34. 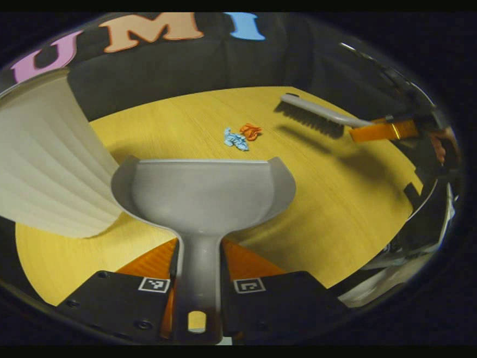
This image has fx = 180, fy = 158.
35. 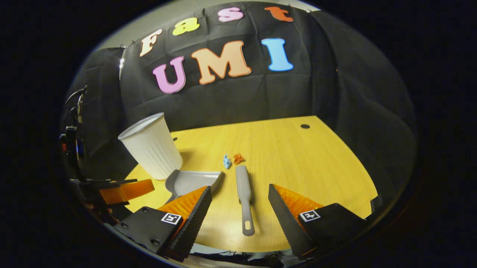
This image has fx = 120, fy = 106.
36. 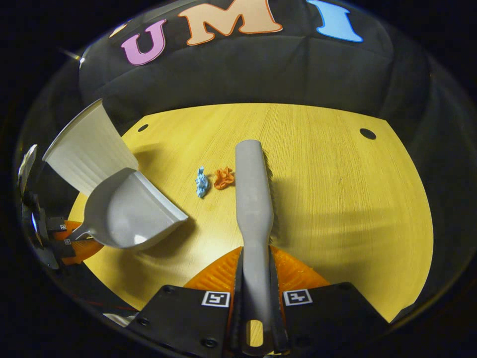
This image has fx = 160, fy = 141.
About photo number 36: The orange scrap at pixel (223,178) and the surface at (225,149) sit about 3.7 inches from each other.
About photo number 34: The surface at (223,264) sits 3.9 inches from the camera.
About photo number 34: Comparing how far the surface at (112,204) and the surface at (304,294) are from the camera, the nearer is the surface at (304,294).
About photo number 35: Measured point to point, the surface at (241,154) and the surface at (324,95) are 25.3 inches apart.
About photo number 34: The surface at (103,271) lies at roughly 2.2 inches from the camera.
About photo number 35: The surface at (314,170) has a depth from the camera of 11.8 inches.
